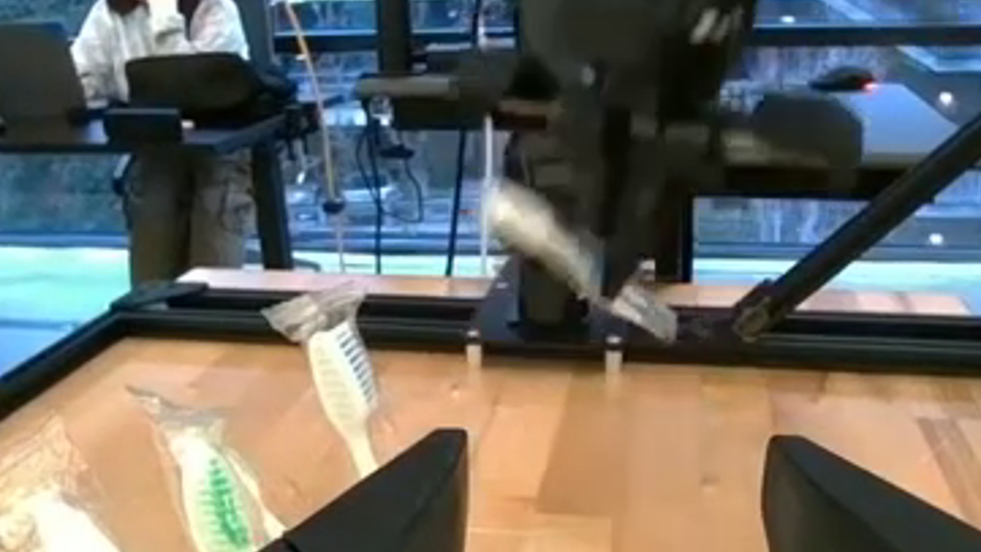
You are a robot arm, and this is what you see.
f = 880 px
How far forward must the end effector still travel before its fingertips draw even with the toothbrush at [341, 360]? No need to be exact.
0.14 metres.

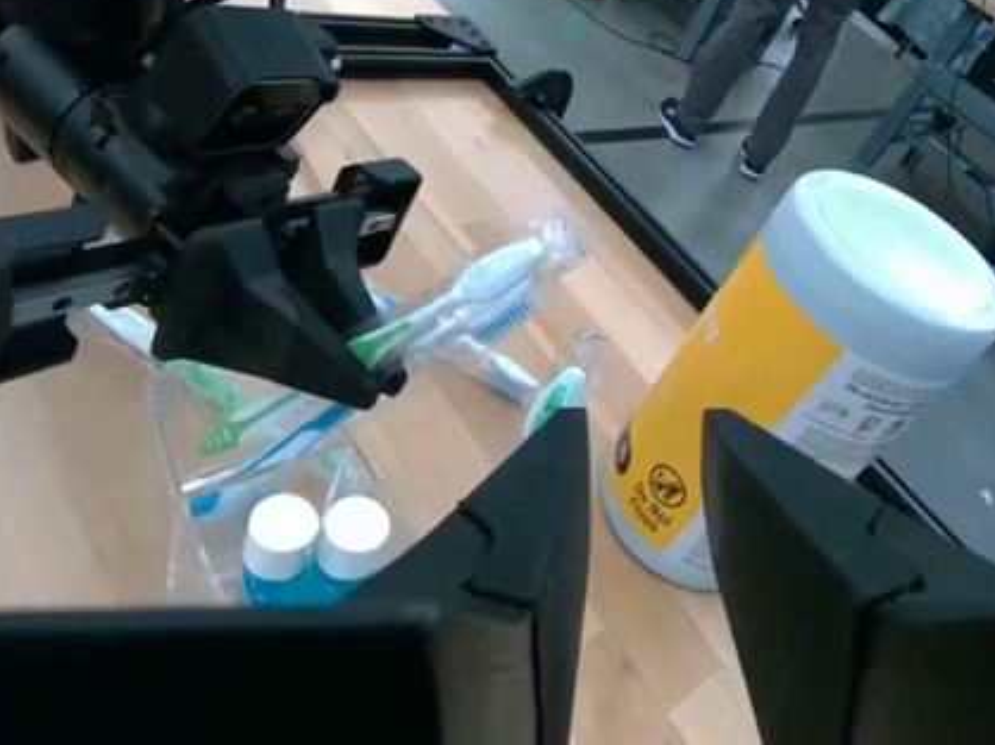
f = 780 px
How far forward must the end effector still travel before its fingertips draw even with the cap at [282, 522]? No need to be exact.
0.12 metres.

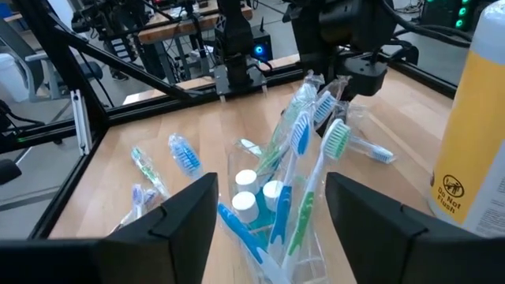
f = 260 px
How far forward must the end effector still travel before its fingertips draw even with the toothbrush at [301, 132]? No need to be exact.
0.08 metres.

